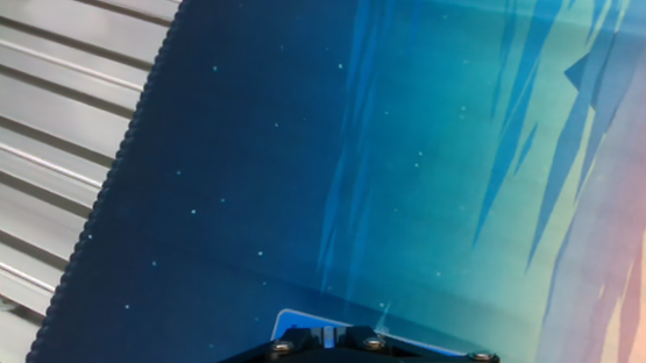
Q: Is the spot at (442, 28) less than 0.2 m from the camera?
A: no
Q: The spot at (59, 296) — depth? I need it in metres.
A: ~0.373 m
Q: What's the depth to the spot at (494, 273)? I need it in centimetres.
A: ~32.5 cm
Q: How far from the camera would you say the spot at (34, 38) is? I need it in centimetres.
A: ~44.7 cm
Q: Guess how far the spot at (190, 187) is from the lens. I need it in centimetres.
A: ~38.0 cm
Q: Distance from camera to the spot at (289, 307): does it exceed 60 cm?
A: no
